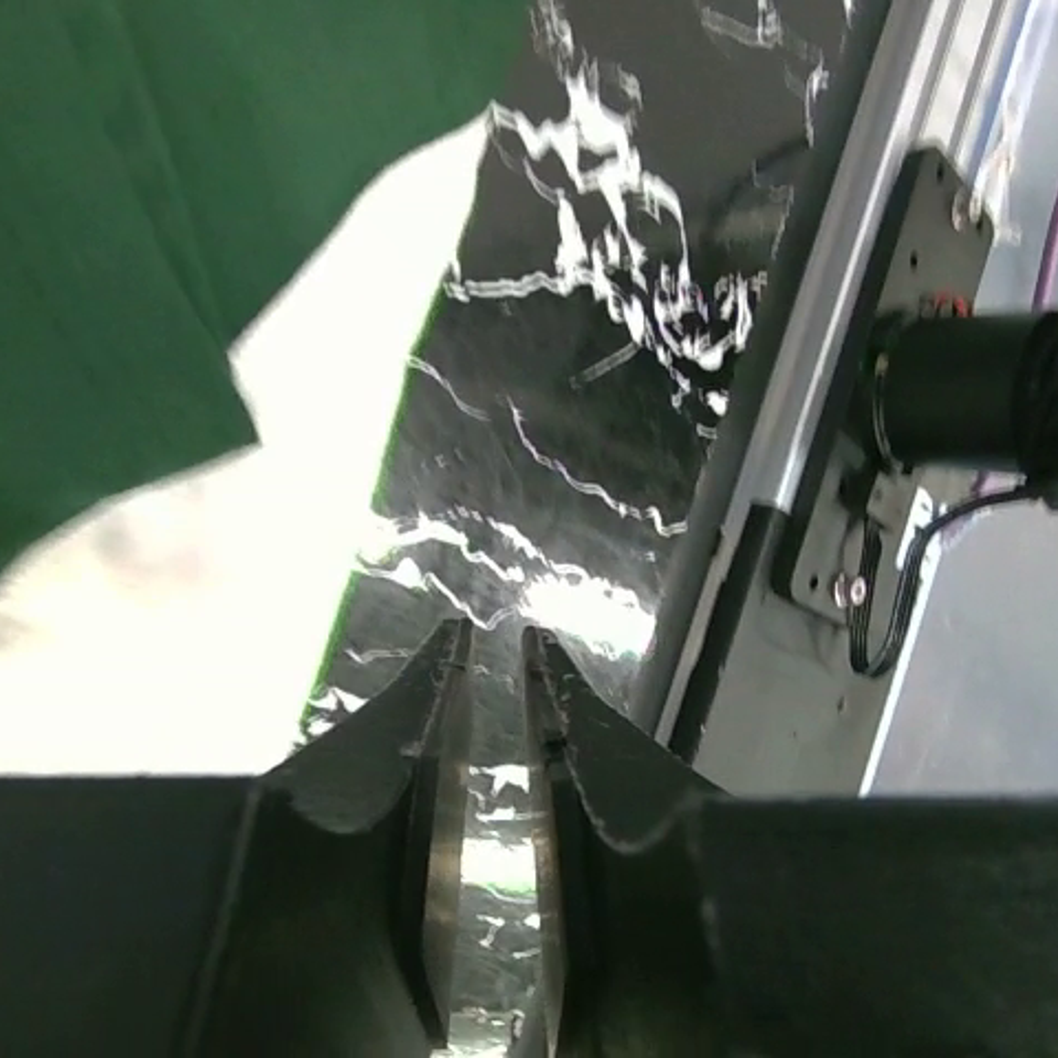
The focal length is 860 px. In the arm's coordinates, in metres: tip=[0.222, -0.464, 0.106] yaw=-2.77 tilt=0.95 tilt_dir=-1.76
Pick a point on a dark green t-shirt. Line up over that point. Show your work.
Dark green t-shirt: pixel (60, 192)
Spot straight below the gripper: (301, 583)
Offset right in the image ≈ -0.053 m
Offset up in the image ≈ 0.084 m
Image right, in the arm's axes = (cos(yaw), sin(yaw)) = (cos(-2.77), sin(-2.77)) = (-0.932, -0.363)
Image up, in the arm's axes = (-sin(yaw), cos(yaw)) = (0.363, -0.932)
Move = offset right × image right + offset up × image up = -0.053 × (-0.932, -0.363) + 0.084 × (0.363, -0.932) = (0.080, -0.059) m
Goal = tip + move = (0.222, -0.464) + (0.080, -0.059) = (0.302, -0.523) m
Length of the move = √(0.080² + (-0.059)²) = 0.099 m
Lined up to begin with (within 0.02 m)? 0.099 ≥ 0.02, so no
